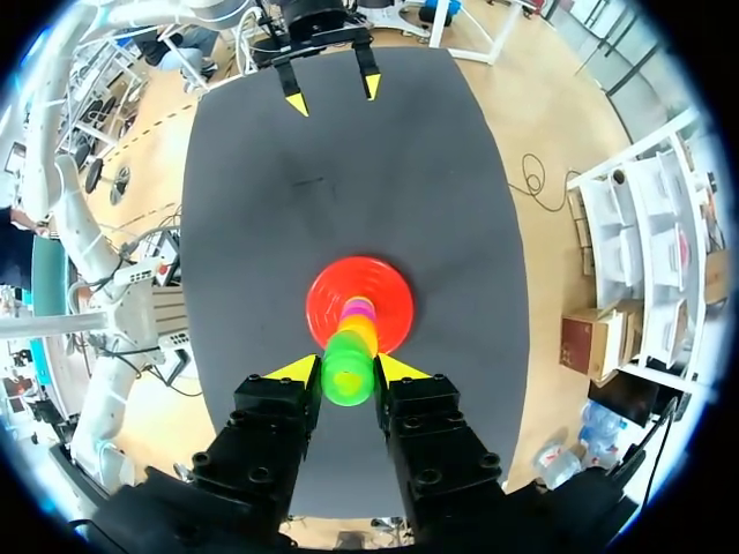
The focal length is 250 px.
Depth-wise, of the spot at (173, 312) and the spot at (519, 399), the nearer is the spot at (519, 399).
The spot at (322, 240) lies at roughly 40.4 centimeters from the camera.
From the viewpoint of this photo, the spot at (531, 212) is 105.5 centimeters away.
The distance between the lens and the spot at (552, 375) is 101.4 centimeters.
